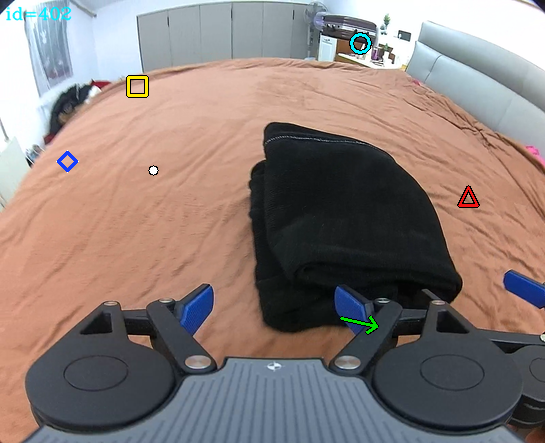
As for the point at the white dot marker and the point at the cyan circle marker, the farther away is the point at the cyan circle marker.
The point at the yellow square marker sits 84.5 centimeters from the camera.
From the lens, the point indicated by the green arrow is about 7.8 centimeters away.
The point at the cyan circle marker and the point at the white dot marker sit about 219.9 centimeters from each other.
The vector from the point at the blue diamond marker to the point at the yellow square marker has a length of 57.8 centimeters.
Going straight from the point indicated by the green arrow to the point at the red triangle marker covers 50.2 centimeters.
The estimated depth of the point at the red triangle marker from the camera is 40.8 centimeters.
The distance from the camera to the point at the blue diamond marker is 46.2 centimeters.
